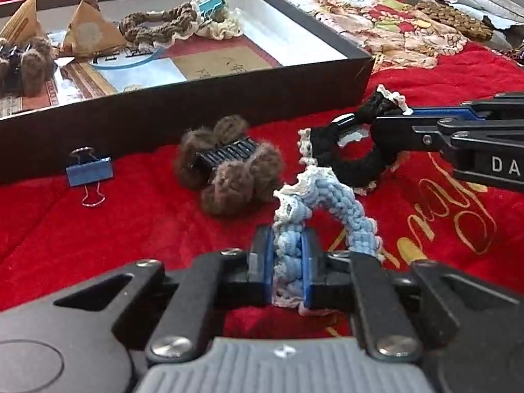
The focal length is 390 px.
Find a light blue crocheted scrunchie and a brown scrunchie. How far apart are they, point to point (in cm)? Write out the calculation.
Light blue crocheted scrunchie: at (317, 187), depth ≈ 16.3 cm
Brown scrunchie: at (237, 185), depth ≈ 17.1 cm
Gap across the image ≈ 3.5 cm
Depth gap = 17.1 - 16.3 = 0.8 cm
Straight-line distance = √(gap across the image² + depth gap²) = √(3.5² + 0.8²) = 3.6 cm
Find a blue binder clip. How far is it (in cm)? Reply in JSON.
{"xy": [89, 169], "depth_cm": 18.8}
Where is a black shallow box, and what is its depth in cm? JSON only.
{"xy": [320, 73], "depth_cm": 25.7}
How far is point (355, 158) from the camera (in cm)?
23.8
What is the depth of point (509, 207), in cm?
22.4
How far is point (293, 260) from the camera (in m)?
0.139
